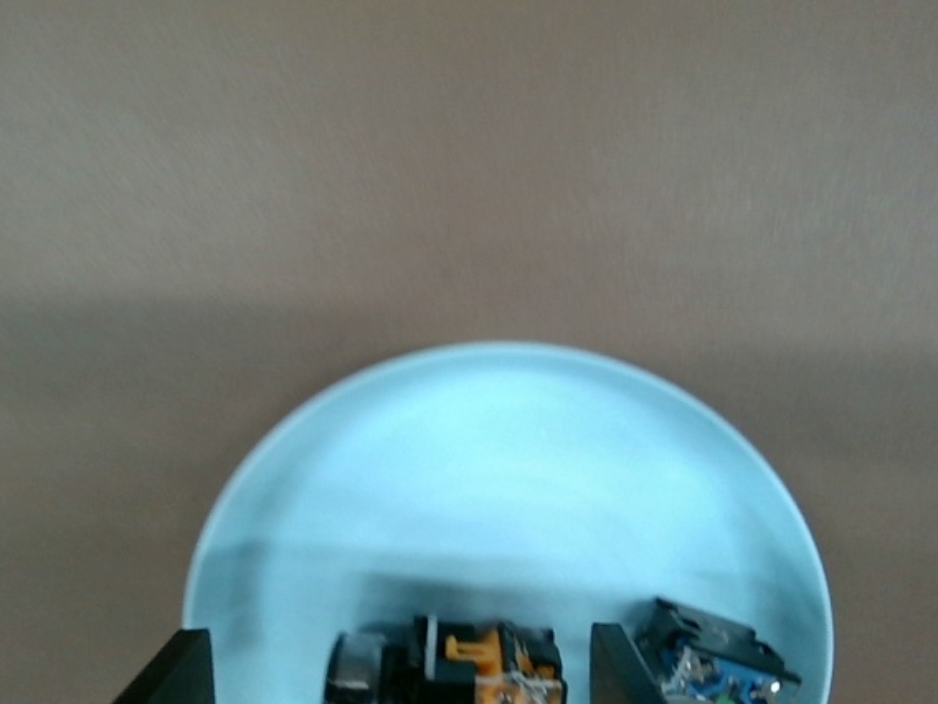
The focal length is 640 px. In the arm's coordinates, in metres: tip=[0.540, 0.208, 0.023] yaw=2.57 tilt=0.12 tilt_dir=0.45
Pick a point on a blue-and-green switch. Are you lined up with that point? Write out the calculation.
Blue-and-green switch: at (715, 670)
Where the gripper would land: (418, 580)
Error right in the image ≈ 0.081 m
Error up in the image ≈ -0.012 m
Image right, in the arm's axes = (cos(yaw), sin(yaw)) = (cos(2.57), sin(2.57)) = (-0.841, 0.541)
Image up, in the arm's axes = (-sin(yaw), cos(yaw)) = (-0.541, -0.841)
Move = error right × image right + error up × image up = 0.081 × (-0.841, 0.541) + (-0.012) × (-0.541, -0.841) = (-0.062, 0.054) m
Target = tip + move = (0.540, 0.208) + (-0.062, 0.054) = (0.478, 0.262) m
Distance to move = √((-0.062)² + 0.054²) = 0.082 m
Lined up (within 0.02 m)? 0.082 ≥ 0.02, so no
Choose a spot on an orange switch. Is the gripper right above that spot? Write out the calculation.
Orange switch: at (450, 703)
Where the gripper would land: (418, 580)
Error right in the image ≈ 0.011 m
Error up in the image ≈ -0.021 m
Image right, in the arm's axes = (cos(yaw), sin(yaw)) = (cos(2.57), sin(2.57)) = (-0.841, 0.541)
Image up, in the arm's axes = (-sin(yaw), cos(yaw)) = (-0.541, -0.841)
Move = error right × image right + error up × image up = 0.011 × (-0.841, 0.541) + (-0.021) × (-0.541, -0.841) = (0.002, 0.024) m
Target = tip + move = (0.540, 0.208) + (0.002, 0.024) = (0.542, 0.232) m
Distance to move = √(0.002² + 0.024²) = 0.024 m
Lined up (within 0.02 m)? 0.024 ≥ 0.02, so no
